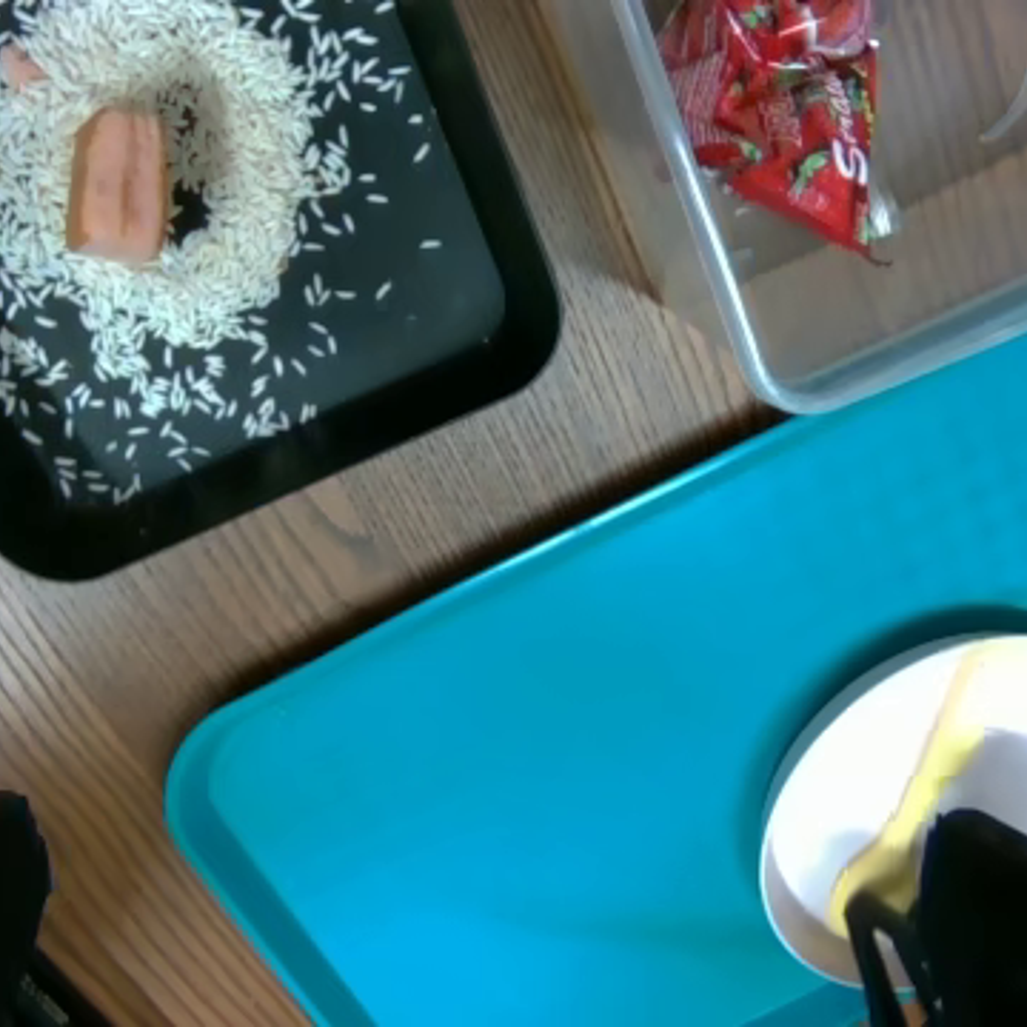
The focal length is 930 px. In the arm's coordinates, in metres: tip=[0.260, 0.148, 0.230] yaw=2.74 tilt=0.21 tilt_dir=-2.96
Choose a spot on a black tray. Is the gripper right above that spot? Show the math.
Black tray: at (415, 372)
Going straight down, the gripper lands at: (365, 385)
Offset right in the picture ≈ 0.017 m
Offset up in the picture ≈ 0.004 m
Picture right, in the arm's axes = (cos(yaw), sin(yaw)) = (cos(2.74), sin(2.74)) = (-0.920, 0.391)
Picture up, in the arm's axes = (-sin(yaw), cos(yaw)) = (-0.391, -0.920)
Move = offset right × picture right + offset up × picture up = 0.017 × (-0.920, 0.391) + 0.004 × (-0.391, -0.920) = (-0.017, 0.003) m
Goal = tip + move = (0.260, 0.148) + (-0.017, 0.003) = (0.243, 0.151) m
Length of the move = √((-0.017)² + 0.003²) = 0.017 m
Lined up (within 0.02 m)? 0.017 < 0.02, so yes
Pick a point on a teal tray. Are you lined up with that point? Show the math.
Teal tray: at (466, 808)
Going straight down, the gripper lands at: (365, 385)
Offset right in the picture ≈ 0.035 m
Offset up in the picture ≈ -0.177 m
Picture right, in the arm's axes = (cos(yaw), sin(yaw)) = (cos(2.74), sin(2.74)) = (-0.920, 0.391)
Picture up, in the arm's axes = (-sin(yaw), cos(yaw)) = (-0.391, -0.920)
Move = offset right × picture right + offset up × picture up = 0.035 × (-0.920, 0.391) + (-0.177) × (-0.391, -0.920) = (0.037, 0.177) m
Goal = tip + move = (0.260, 0.148) + (0.037, 0.177) = (0.297, 0.325) m
Length of the move = √(0.037² + 0.177²) = 0.181 m
Lined up (within 0.02 m)? 0.181 ≥ 0.02, so no
